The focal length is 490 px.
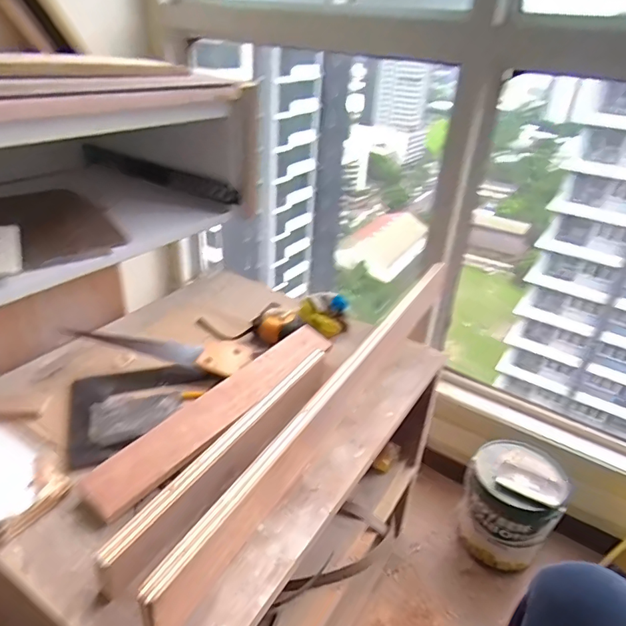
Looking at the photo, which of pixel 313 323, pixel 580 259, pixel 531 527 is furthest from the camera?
pixel 531 527

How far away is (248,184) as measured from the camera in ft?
3.47

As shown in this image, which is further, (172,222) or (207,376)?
(172,222)

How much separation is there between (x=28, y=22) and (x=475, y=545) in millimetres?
1361

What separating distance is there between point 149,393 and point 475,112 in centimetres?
73.6

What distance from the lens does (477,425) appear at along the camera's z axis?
111.4cm

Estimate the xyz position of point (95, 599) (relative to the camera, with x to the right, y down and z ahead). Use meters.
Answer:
(-0.196, 0.259, 0.438)

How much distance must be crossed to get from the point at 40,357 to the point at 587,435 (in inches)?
41.86

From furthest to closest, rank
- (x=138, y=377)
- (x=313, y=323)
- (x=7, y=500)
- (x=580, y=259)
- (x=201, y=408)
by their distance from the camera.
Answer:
1. (x=313, y=323)
2. (x=138, y=377)
3. (x=201, y=408)
4. (x=7, y=500)
5. (x=580, y=259)

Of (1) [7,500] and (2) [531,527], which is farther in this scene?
(2) [531,527]

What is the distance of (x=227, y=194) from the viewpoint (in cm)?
94.7

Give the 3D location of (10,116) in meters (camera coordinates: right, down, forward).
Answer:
(-0.359, -0.233, 0.578)

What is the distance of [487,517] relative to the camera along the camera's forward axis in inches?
37.11

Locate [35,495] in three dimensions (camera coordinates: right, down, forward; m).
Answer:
(-0.292, 0.192, 0.511)

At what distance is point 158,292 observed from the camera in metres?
1.56

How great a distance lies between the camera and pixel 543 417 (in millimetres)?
1075

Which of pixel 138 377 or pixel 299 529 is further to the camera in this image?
pixel 138 377

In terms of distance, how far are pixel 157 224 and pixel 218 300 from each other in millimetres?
261

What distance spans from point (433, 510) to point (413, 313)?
501mm

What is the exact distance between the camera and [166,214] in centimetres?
103.8

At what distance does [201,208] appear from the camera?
98.3 cm

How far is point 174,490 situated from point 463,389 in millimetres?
834

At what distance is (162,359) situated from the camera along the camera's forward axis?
712mm
